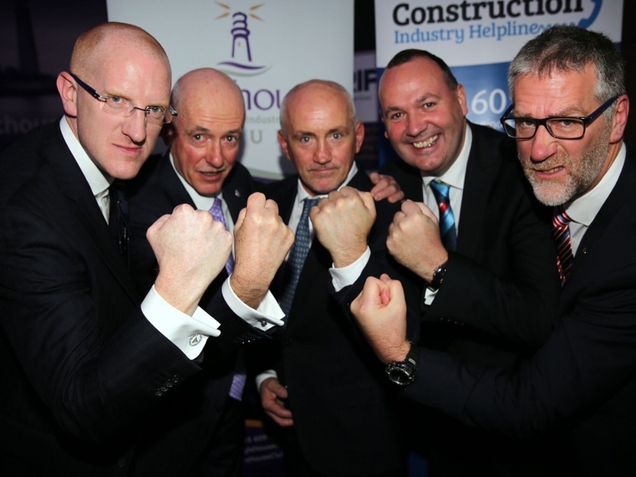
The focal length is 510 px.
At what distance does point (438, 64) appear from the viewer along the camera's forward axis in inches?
109

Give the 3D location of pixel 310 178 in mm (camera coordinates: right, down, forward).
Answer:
(-39, -307, 2589)

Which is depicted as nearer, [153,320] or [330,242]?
[153,320]

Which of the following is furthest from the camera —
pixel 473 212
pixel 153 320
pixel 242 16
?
pixel 242 16

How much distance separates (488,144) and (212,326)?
70.1 inches

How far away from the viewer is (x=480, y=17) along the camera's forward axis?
11.8 feet

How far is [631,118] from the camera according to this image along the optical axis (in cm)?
455

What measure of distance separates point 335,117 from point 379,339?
4.10 feet

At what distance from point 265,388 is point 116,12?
8.47 ft

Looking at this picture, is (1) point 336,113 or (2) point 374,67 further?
(2) point 374,67

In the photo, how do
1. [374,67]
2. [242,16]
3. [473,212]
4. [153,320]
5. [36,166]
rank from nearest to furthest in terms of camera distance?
[153,320]
[36,166]
[473,212]
[242,16]
[374,67]

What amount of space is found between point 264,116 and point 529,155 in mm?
2181

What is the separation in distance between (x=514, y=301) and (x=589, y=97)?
805 millimetres

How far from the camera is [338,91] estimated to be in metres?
2.62

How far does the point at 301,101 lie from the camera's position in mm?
2590

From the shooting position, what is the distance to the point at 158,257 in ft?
4.96

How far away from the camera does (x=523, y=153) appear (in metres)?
1.98

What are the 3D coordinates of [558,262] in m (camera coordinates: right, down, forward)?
(0.99, 0.10, 2.07)

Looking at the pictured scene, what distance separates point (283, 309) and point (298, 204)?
0.59 m

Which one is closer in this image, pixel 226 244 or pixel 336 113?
pixel 226 244

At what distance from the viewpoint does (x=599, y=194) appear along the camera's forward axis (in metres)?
1.88

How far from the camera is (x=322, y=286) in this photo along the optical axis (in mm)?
2314

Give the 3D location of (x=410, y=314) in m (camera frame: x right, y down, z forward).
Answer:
(0.37, 0.31, 2.04)
